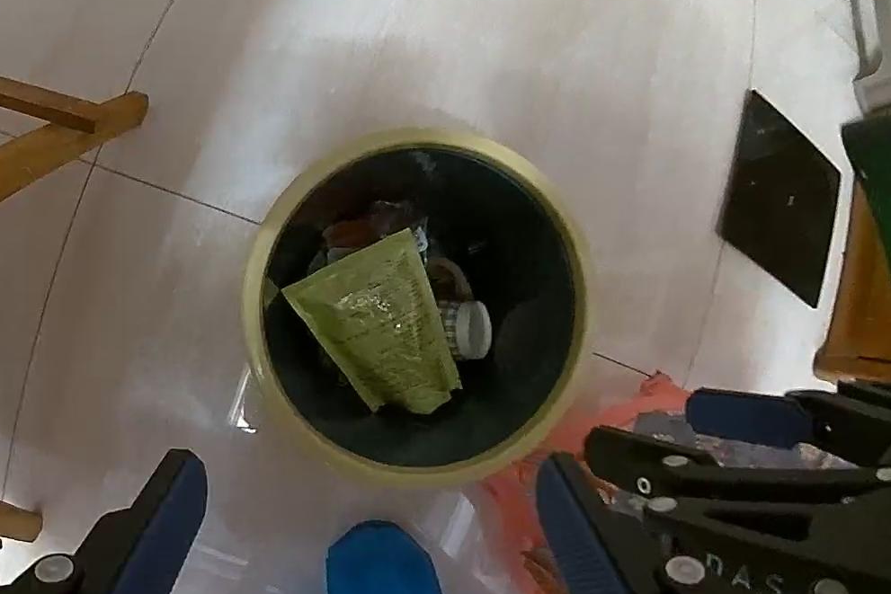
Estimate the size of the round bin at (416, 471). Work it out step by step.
True span ≈ 23.6 cm
Edges: (409, 484), (420, 130)
Span in pixels = √((420 - 409)² + (484 - 130)²) = 354 px
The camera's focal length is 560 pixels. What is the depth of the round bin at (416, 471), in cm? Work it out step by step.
Depth = focal length × true span / span in pixels = 560 × 23.6 / 354 = 37.3 cm
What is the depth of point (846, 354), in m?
0.655
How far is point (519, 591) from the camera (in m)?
0.648
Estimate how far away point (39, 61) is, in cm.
54.7
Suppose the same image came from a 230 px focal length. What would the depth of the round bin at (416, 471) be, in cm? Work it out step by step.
Depth = focal length × true span / span in pixels = 230 × 23.6 / 354 = 15.3 cm
